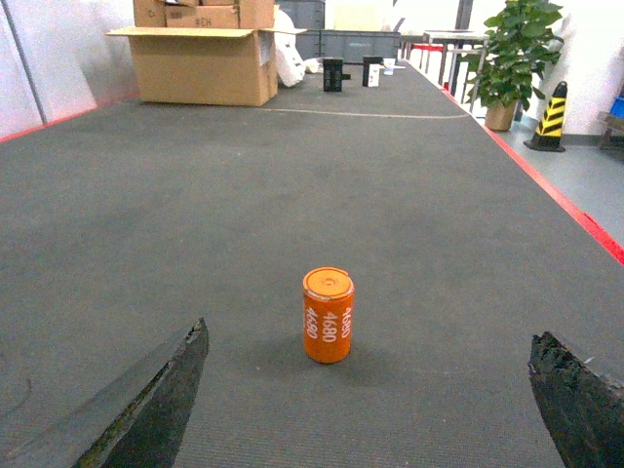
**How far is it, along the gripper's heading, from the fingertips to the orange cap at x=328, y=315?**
Approx. 7 in.

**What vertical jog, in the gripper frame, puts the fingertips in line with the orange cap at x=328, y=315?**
Down: 6 in.

